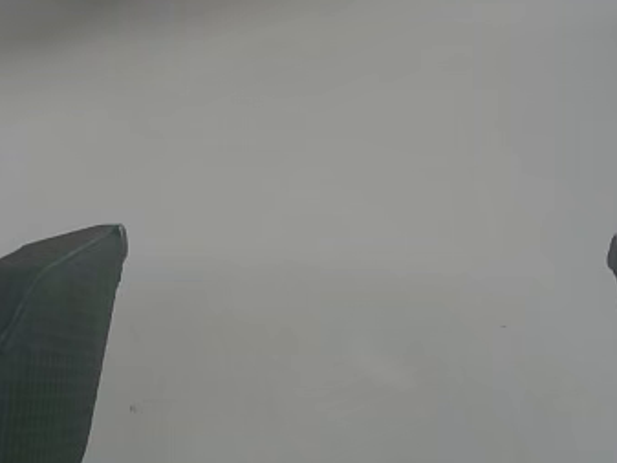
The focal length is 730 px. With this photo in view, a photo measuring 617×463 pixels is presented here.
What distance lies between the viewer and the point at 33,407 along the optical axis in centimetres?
7.2

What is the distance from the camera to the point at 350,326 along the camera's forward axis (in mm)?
153

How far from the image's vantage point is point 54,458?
7.6cm

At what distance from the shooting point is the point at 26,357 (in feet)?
0.23

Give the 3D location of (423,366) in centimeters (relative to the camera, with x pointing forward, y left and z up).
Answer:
(14.5, -2.3, -2.7)

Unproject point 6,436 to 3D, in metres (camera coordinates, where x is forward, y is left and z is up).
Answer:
(0.067, 0.028, -0.019)

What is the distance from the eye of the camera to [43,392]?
0.07 m

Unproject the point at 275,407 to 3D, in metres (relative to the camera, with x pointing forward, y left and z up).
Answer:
(0.137, 0.006, -0.033)

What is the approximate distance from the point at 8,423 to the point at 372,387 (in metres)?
0.09

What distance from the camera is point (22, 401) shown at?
70 millimetres

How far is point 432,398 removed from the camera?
140 mm

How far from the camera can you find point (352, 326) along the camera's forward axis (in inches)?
6.01

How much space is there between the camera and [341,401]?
14.0 centimetres
